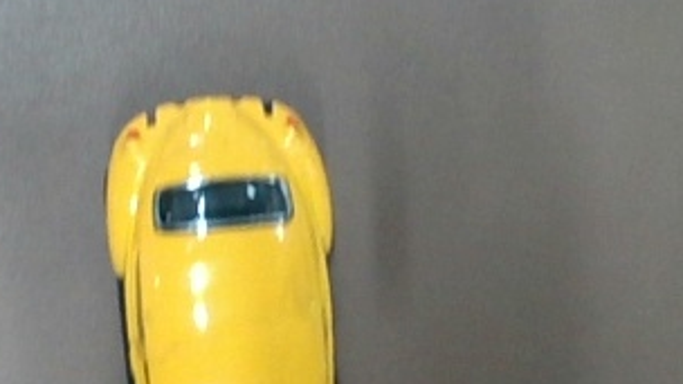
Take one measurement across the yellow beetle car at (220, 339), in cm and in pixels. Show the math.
Physical span ~ 4.2 cm
Edge pixels: (124, 346), (330, 332)
Span in the image = sqrt((330 - 124)**2 + (346 - 332)**2) = 206 px
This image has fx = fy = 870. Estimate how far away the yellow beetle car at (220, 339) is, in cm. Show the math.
Depth = focal length * physical span / span in the image = 870 * 4.2 / 206 = 17.7 cm
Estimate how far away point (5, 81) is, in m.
0.190
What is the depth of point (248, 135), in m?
0.174
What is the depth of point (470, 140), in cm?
19.8
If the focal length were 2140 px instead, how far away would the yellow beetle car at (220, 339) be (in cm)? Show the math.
Depth = focal length * physical span / span in the image = 2140 * 4.2 / 206 = 43.6 cm
